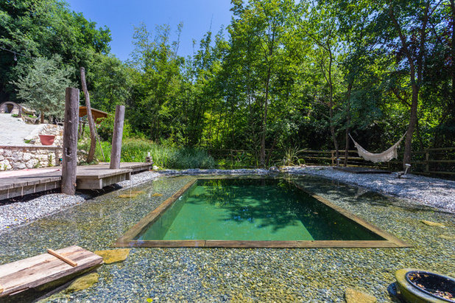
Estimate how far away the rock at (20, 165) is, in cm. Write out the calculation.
Edges: (11, 165), (27, 164)
Physical span: about 41.4 cm
Span in pixels = sqrt((27 - 11)^2 + (165 - 164)^2) = 16 px
Focal length: about 200 px
Depth = focal length * physical span / span in pixels = 200 * 41.4 / 16 = 517.5 cm
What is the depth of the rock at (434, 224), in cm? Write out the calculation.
Edges: (420, 221), (445, 226)
Physical span: about 34.1 cm
Span in pixels = sqrt((445 - 420)^2 + (226 - 221)^2) = 25 px
Depth = focal length * physical span / span in pixels = 200 * 34.1 / 25 = 272.8 cm
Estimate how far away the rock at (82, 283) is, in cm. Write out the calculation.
Edges: (65, 289), (99, 277)
Physical span: about 26.8 cm
Span in pixels = sqrt((99 - 65)^2 + (289 - 277)^2) = 36 px
Depth = focal length * physical span / span in pixels = 200 * 26.8 / 36 = 148.9 cm
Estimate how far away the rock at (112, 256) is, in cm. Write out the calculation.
Edges: (94, 252), (130, 249)
Physical span: about 33.3 cm
Span in pixels = sqrt((130 - 94)^2 + (252 - 249)^2) = 36 px
Depth = focal length * physical span / span in pixels = 200 * 33.3 / 36 = 185.0 cm
